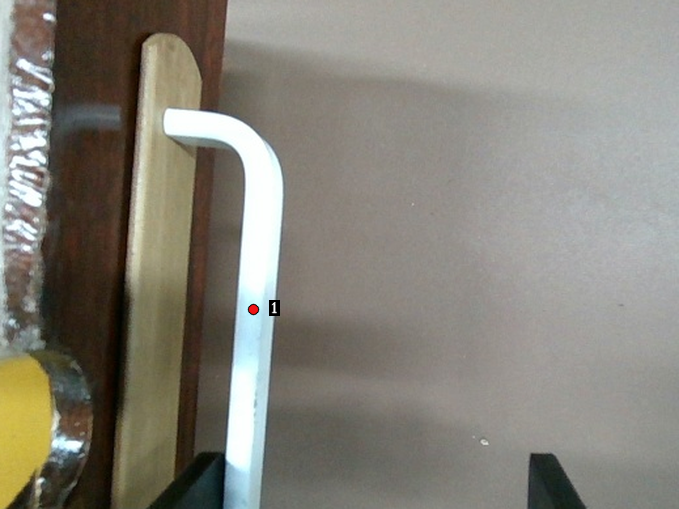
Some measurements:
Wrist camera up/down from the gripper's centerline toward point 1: up
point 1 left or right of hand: left
